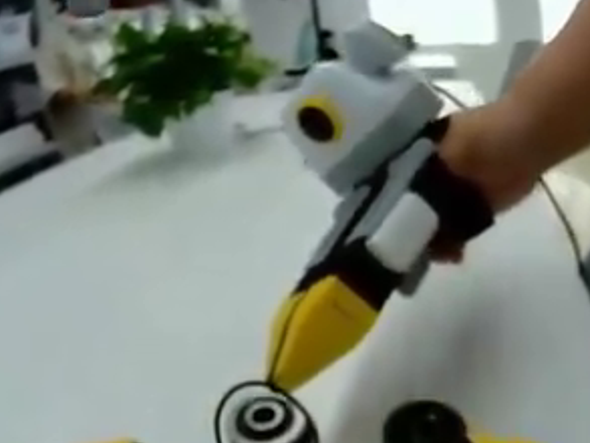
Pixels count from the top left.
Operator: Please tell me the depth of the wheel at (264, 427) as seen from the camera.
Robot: It's 7.6in away.
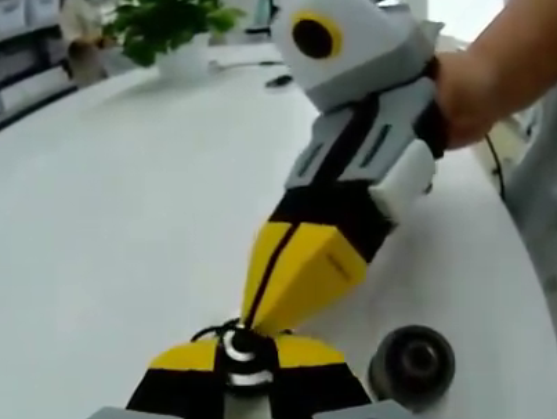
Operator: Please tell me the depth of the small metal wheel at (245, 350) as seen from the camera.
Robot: It's 4.8in away.
